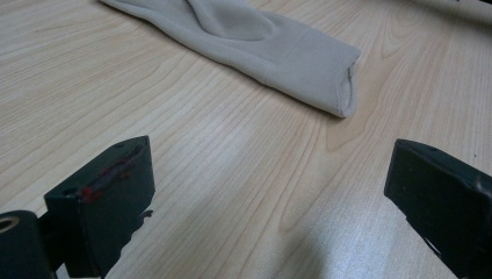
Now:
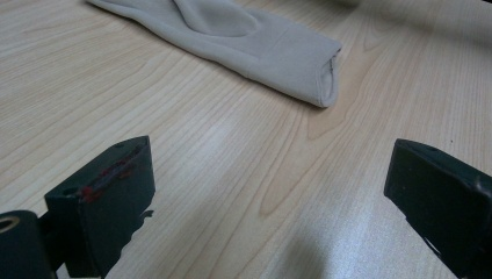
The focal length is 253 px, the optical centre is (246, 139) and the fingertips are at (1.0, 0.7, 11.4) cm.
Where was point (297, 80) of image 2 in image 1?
[316, 88]
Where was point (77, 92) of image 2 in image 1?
[89, 95]
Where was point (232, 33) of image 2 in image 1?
[248, 37]
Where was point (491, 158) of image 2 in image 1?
out of view
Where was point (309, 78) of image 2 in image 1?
[328, 86]
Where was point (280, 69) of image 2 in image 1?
[298, 76]
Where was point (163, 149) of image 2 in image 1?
[178, 158]
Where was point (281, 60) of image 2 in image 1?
[299, 67]
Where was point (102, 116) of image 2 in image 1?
[115, 122]
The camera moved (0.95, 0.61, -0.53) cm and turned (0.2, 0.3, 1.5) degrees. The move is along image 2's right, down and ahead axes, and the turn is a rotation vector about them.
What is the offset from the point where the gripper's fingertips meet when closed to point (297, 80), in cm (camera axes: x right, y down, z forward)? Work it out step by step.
In image 1: (316, 88)
Lens distortion: small
Corrected for the turn = (316, 88) rotated by (-0.2, -0.3, -1.5) degrees = (313, 87)
Disparity in x = 313 - 297 = 16 px
Pixels from centre = 313 - 246 = 67 px
Depth = (focal length * move right - pixels from centre * move ahead) / disparity = (253 * 0.95 - 67 * (-0.53)) / 16 = (240.35 - (-35.51)) / 16 = 275.86 / 16 = 17.2 cm
Right of the camera = (x - centre x) * depth / focal length = (297 - 246) * 17.2 / 253 = 3.5 cm
Down from the camera = (y - centre y) * depth / focal length = (80 - 139) * 17.2 / 253 = -4.0 cm
From the fingertips = (right, down, depth) - fingertips = (3.5, -4.0, 17.2) - (1.0, 0.7, 11.4) = (2.5, -4.7, 5.8) cm
If I closed now, would that point be between the fingertips? no
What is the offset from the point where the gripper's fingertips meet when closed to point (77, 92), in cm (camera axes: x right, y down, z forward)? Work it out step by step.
In image 1: (89, 95)
Lens distortion: small
Corrected for the turn = (89, 95) rotated by (-0.2, -0.3, -1.5) degrees = (86, 100)
Disparity in x = 86 - 77 = 9 px, too small to triangulate
Depth by eye ~ 16.1 cm
Right of the camera = (x - centre x) * depth / focal length = (77 - 246) * 16.1 / 253 = -10.8 cm
Down from the camera = (y - centre y) * depth / focal length = (92 - 139) * 16.1 / 253 = -3.0 cm
From the fingertips = (right, down, depth) - fingertips = (-10.8, -3.0, 16.1) - (1.0, 0.7, 11.4) = (-11.8, -3.7, 4.7) cm
If I closed now, would that point be between the fingertips? no
